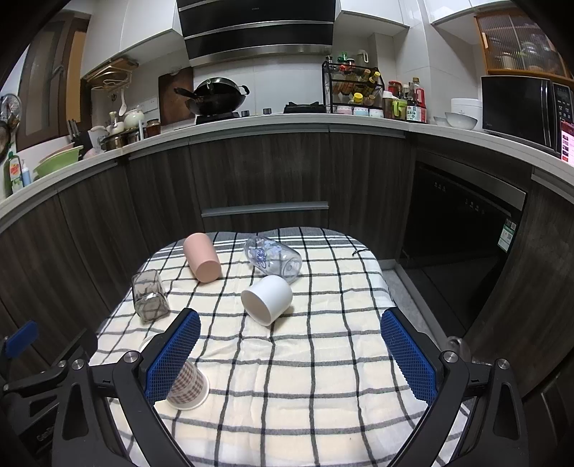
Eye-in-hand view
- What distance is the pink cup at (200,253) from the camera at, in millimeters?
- Around 436 mm
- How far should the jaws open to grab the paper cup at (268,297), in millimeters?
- Around 85 mm
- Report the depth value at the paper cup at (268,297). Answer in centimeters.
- Around 32.3 cm
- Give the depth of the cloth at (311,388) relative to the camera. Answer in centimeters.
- Around 24.6 cm
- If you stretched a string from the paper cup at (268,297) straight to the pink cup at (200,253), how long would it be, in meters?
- Around 0.202 m
